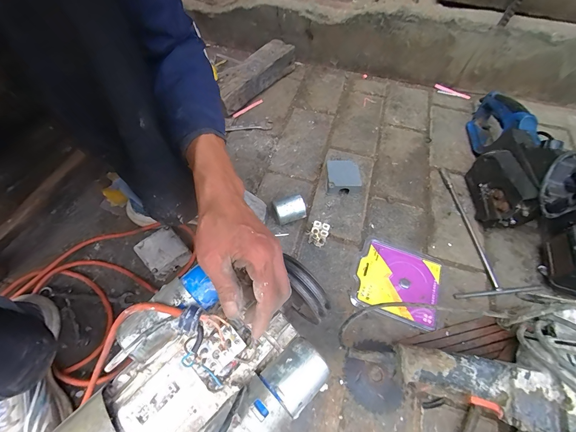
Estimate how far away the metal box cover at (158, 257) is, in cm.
51.7
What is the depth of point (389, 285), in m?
0.521
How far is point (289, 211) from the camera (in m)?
0.546
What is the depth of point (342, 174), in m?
0.598
